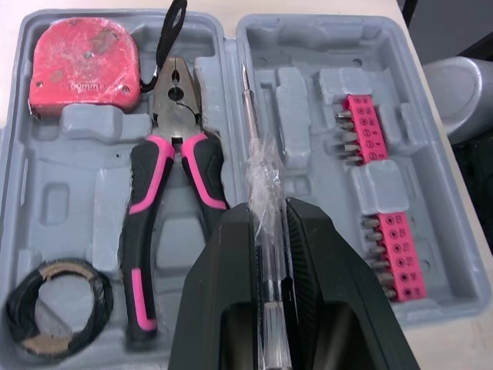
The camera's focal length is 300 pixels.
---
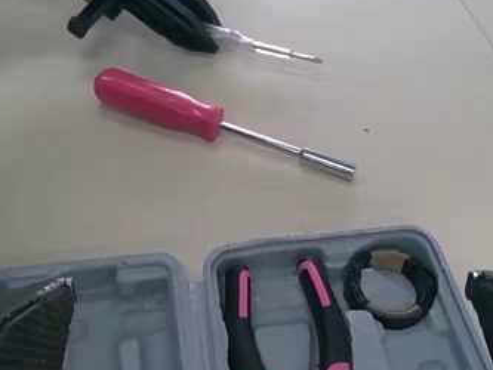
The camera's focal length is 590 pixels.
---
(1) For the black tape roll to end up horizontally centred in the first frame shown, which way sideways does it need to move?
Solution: right
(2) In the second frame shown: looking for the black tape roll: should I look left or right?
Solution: right
